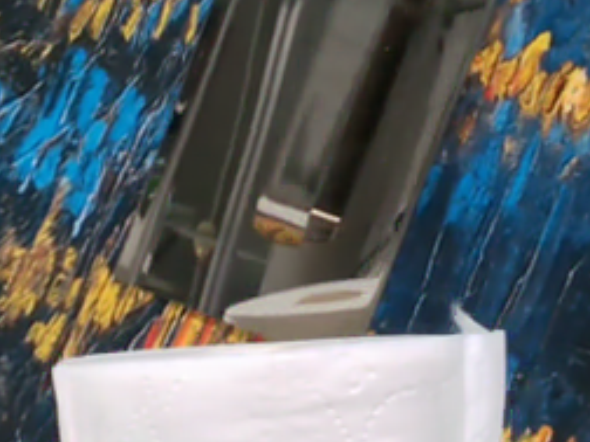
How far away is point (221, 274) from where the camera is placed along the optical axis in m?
0.415

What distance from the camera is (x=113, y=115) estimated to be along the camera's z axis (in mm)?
417

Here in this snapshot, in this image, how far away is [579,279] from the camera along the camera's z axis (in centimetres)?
41.4

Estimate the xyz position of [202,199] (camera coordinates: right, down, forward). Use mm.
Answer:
(-36, -8, 415)

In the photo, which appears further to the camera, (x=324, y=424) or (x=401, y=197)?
(x=401, y=197)

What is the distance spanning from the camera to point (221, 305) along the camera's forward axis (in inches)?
16.36

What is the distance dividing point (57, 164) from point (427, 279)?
0.501ft

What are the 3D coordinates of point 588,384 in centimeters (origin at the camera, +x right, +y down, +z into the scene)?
(11.5, 6.4, 41.4)

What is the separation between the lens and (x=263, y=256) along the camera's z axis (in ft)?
1.361

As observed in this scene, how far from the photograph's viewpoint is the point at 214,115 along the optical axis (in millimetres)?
414

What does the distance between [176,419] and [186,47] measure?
0.231m

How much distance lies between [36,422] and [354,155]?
0.541ft

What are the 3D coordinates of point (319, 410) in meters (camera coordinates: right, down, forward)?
(0.005, 0.038, 0.212)

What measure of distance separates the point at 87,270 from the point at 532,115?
7.27 inches

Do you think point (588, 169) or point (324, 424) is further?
point (588, 169)

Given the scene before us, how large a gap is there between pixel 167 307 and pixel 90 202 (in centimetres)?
5.2

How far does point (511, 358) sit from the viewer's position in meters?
0.414

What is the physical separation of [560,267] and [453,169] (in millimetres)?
57

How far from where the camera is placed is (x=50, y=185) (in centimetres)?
41.7

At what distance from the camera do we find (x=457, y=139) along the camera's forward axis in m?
0.414
